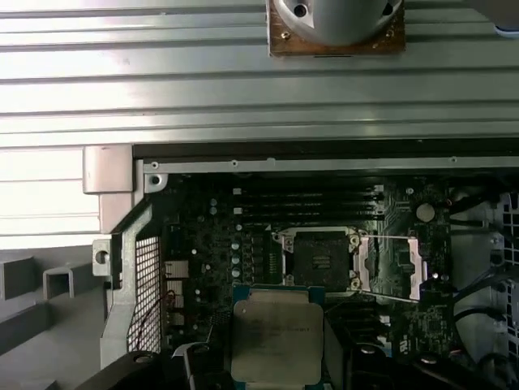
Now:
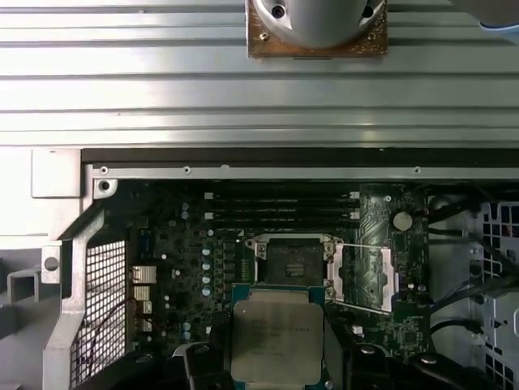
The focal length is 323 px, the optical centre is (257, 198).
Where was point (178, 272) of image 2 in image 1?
[208, 266]
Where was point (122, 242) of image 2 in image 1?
[156, 238]
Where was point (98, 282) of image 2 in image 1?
[140, 275]
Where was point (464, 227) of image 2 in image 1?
[484, 217]
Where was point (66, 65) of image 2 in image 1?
[91, 67]
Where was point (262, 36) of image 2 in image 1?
[283, 35]
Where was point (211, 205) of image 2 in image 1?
[239, 200]
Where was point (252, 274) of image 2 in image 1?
[280, 267]
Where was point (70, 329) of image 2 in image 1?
[124, 319]
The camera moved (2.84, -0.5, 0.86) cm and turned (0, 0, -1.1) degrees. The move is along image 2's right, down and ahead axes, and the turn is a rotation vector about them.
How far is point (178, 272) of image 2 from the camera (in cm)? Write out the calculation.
Match in image 1: (208, 266)
Lens distortion: small
Corrected for the turn = (208, 266) rotated by (0, 0, 1.1) degrees = (207, 265)
Shift in x = 207 - 178 = 29 px
Pixels from centre = 207 - 257 = -50 px
Depth = (focal length · move right - pixels from centre · move ahead) / shift = (323 · 2.84 - (-50) · 0.86) / 29 = (917.32 - (-43)) / 29 = 960.32 / 29 = 33.1 cm
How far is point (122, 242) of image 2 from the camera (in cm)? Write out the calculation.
Match in image 1: (156, 238)
Lens distortion: small
Corrected for the turn = (156, 238) rotated by (0, 0, 1.1) degrees = (155, 236)
Shift in x = 155 - 122 = 33 px
Pixels from centre = 155 - 257 = -102 px
Depth = (focal length · move right - pixels from centre · move ahead) / shift = (323 · 2.84 - (-102) · 0.86) / 33 = (917.32 - (-87.72)) / 33 = 1005.04 / 33 = 30.5 cm
